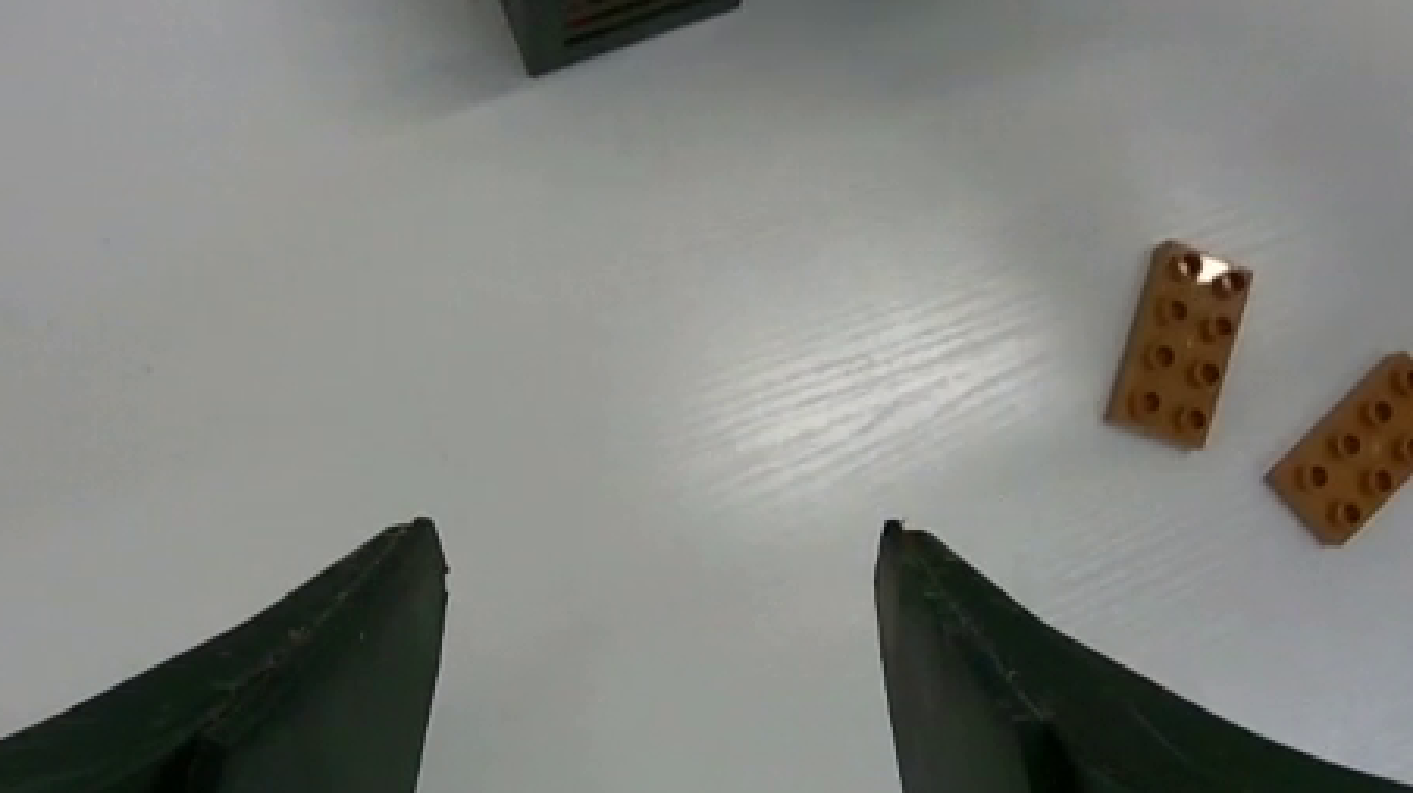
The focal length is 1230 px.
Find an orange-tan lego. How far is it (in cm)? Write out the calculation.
Location: (1182, 330)
Edge pixels: (1154, 436), (1206, 255)
Apparent size = √((1206 − 1154)² + (436 − 255)²) = 188 px
Actual size ≈ 6.3 cm
Distance = focal length × actual size / apparent size = 1230 × 6.3 / 188 = 41.2 cm
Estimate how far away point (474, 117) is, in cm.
39.6
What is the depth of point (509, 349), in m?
0.389
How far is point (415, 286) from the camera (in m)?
0.388
